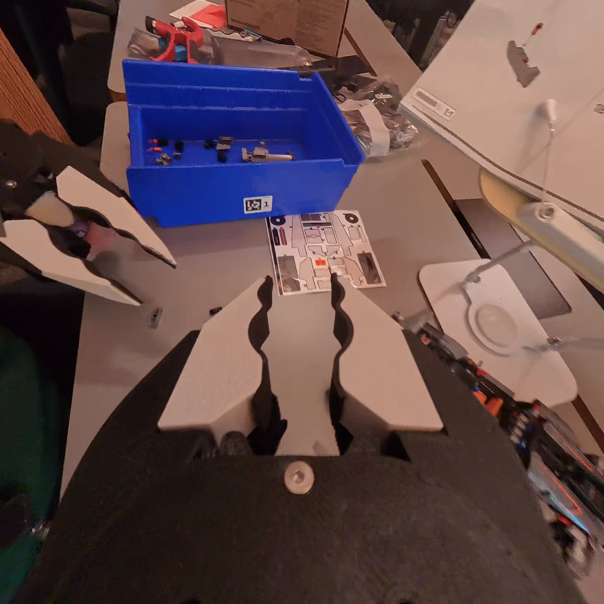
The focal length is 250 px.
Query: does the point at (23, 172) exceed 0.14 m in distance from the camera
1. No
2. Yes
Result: 2
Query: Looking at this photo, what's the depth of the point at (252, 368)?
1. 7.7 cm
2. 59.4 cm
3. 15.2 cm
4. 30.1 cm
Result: 1
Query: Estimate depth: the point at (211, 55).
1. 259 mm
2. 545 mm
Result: 2
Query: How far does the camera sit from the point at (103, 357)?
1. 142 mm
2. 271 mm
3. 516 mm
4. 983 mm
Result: 2
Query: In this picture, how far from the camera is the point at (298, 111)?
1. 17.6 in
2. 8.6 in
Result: 1
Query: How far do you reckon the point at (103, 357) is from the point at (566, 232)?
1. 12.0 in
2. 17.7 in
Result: 2
